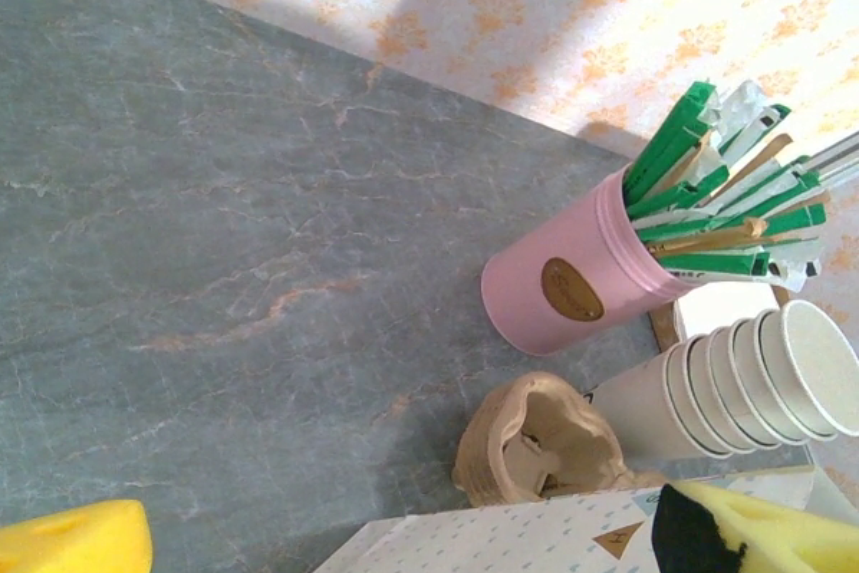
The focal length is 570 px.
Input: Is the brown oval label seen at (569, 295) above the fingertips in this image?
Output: yes
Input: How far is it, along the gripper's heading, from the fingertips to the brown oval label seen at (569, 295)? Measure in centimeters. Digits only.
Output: 32.0
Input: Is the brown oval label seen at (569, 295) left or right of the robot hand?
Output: right
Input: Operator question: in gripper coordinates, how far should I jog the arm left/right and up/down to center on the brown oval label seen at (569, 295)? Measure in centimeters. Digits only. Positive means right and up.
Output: 12.8, -10.9
